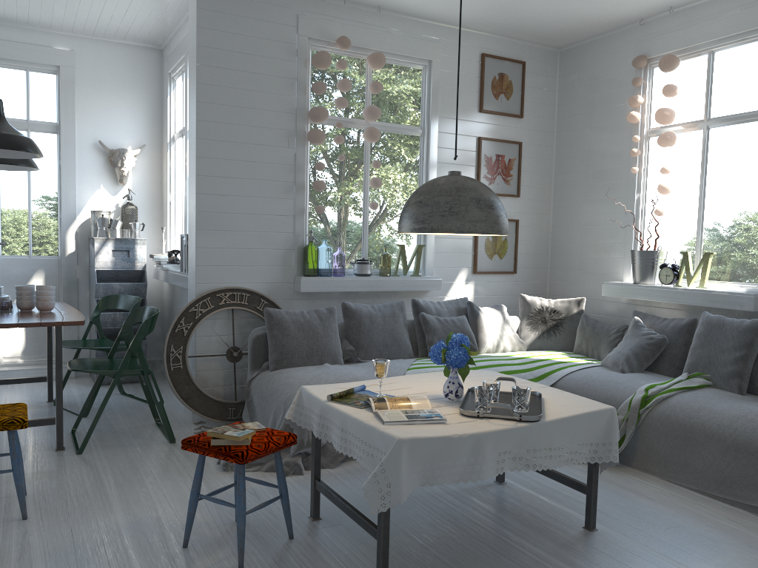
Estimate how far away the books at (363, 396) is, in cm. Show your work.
Edge pixels: (327, 399), (393, 396)
Actual span ~ 34.5 cm
Apparent span = sqrt((393 - 327)**2 + (399 - 396)**2) = 66 px
Focal length ~ 660 px
Depth = focal length * actual span / apparent span = 660 * 34.5 / 66 = 345.0 cm
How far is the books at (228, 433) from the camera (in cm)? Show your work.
Edge pixels: (207, 430), (251, 436)
Actual span ~ 21.6 cm
Apparent span = sqrt((251 - 207)**2 + (436 - 430)**2) = 44 px
Depth = focal length * actual span / apparent span = 660 * 21.6 / 44 = 324.0 cm
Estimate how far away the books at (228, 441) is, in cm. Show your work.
Edge pixels: (210, 442), (251, 441)
Actual span ~ 19.6 cm
Apparent span = sqrt((251 - 210)**2 + (442 - 441)**2) = 41 px
Depth = focal length * actual span / apparent span = 660 * 19.6 / 41 = 315.5 cm
